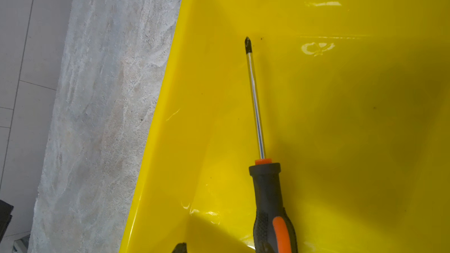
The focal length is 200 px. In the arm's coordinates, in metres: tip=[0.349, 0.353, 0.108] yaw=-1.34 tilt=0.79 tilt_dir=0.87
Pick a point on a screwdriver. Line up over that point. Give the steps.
Screwdriver: pixel (269, 197)
Going straight down, the gripper lands at: (264, 206)
Error right in the image ≈ 0.003 m
Error up in the image ≈ 0.005 m
Image right, in the arm's axes = (cos(yaw), sin(yaw)) = (cos(-1.34), sin(-1.34)) = (0.229, -0.973)
Image up, in the arm's axes = (-sin(yaw), cos(yaw)) = (0.973, 0.229)
Move = error right * image right + error up * image up = 0.003 * (0.229, -0.973) + 0.005 * (0.973, 0.229) = (0.006, -0.002) m
Goal = tip + move = (0.349, 0.353) + (0.006, -0.002) = (0.355, 0.351) m
Distance to move = sqrt(0.006^2 + (-0.002)^2) = 0.006 m
Lined up already (within 0.02 m)? 0.006 < 0.02, so yes
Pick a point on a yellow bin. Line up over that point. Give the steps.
Yellow bin: pixel (373, 139)
Going straight down, the gripper lands at: (264, 206)
Error right in the image ≈ 0.066 m
Error up in the image ≈ 0.042 m
Image right, in the arm's axes = (cos(yaw), sin(yaw)) = (cos(-1.34), sin(-1.34)) = (0.229, -0.973)
Image up, in the arm's axes = (-sin(yaw), cos(yaw)) = (0.973, 0.229)
Move = error right * image right + error up * image up = 0.066 * (0.229, -0.973) + 0.042 * (0.973, 0.229) = (0.056, -0.055) m
Goal = tip + move = (0.349, 0.353) + (0.056, -0.055) = (0.405, 0.298) m
Distance to move = sqrt(0.056^2 + (-0.055)^2) = 0.078 m
Lined up already (within 0.02 m)? 0.078 >= 0.02, so no
